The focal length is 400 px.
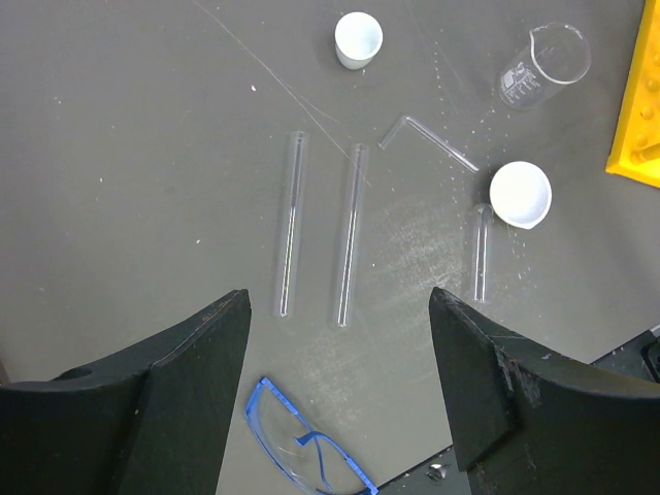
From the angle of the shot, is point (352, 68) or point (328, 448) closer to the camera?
point (328, 448)

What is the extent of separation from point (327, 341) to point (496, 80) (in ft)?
1.070

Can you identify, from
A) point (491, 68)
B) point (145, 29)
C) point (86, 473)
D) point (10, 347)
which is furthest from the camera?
point (491, 68)

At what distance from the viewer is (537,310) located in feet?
1.351

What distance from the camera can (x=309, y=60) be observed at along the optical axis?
0.406 m

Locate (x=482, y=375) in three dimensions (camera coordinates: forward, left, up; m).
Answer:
(0.094, -0.034, -0.030)

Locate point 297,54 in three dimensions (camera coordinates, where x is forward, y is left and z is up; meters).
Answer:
(0.406, 0.038, 0.196)

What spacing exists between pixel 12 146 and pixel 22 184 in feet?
0.118

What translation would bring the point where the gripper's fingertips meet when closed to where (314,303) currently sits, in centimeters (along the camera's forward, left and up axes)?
(23.8, 2.1, -3.4)

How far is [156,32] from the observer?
0.392 m

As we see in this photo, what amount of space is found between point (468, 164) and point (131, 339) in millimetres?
370

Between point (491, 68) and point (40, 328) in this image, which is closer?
point (40, 328)

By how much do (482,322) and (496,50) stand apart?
421 mm

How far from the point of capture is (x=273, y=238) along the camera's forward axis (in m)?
0.388

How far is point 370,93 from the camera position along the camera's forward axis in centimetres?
41.1

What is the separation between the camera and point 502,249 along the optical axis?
413 mm

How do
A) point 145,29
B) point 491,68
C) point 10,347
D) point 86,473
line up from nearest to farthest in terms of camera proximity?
1. point 86,473
2. point 10,347
3. point 145,29
4. point 491,68

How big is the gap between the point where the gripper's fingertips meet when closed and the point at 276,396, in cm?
25.6

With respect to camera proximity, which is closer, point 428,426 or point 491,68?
point 428,426

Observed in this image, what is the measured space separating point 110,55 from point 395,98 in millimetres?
282

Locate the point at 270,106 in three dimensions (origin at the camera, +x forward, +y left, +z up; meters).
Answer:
(0.398, 0.064, 0.140)

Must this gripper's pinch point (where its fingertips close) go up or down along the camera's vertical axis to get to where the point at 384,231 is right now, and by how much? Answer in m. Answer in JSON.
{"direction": "up", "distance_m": 0.036}

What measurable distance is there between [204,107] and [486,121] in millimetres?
288

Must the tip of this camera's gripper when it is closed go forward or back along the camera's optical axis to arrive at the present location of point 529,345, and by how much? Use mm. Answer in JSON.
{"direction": "back", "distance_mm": 58}

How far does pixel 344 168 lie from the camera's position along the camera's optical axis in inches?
15.79

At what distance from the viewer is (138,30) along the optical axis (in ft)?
1.279

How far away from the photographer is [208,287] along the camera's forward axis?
1.238 feet
